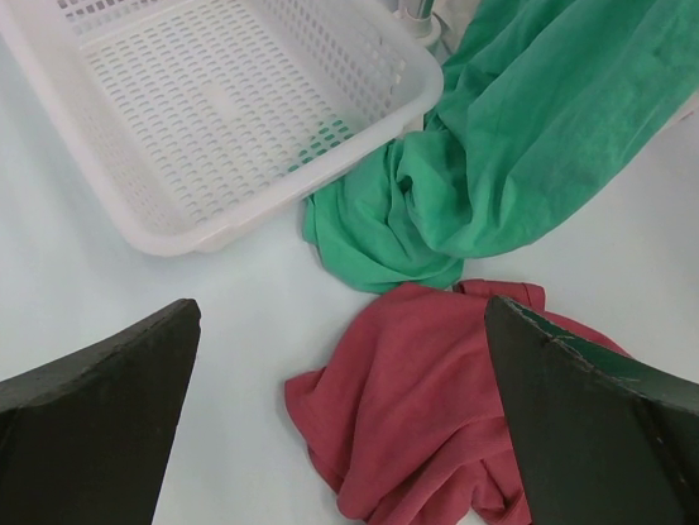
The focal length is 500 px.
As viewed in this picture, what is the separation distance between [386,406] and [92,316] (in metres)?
0.244

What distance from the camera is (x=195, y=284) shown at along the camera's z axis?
0.411 metres

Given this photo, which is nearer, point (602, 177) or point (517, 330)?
point (517, 330)

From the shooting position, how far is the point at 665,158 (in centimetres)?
49.3

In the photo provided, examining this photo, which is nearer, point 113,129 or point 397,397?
point 397,397

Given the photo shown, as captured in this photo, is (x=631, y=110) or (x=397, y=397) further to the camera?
(x=397, y=397)

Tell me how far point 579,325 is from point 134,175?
0.377 meters

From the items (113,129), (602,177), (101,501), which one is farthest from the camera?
(113,129)

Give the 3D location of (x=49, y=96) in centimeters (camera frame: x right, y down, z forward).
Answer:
(-21.5, -11.9, 34.8)

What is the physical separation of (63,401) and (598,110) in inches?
11.10

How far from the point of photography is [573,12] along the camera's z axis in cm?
27.6

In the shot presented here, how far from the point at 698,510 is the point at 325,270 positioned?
14.40 inches

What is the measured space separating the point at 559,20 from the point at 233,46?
342mm

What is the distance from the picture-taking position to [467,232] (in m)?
0.351

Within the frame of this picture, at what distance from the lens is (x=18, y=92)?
47.1 centimetres

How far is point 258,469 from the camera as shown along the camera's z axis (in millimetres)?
361

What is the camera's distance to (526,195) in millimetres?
334

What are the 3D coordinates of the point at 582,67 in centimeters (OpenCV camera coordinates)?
(13.5, -11.3, 28.2)

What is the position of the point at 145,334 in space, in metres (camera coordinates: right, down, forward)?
(-0.046, 0.016, 0.112)

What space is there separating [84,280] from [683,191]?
558 mm

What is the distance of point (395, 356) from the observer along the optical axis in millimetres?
358

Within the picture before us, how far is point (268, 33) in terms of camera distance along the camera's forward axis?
0.519 metres

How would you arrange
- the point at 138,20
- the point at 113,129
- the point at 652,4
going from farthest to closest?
the point at 138,20, the point at 113,129, the point at 652,4
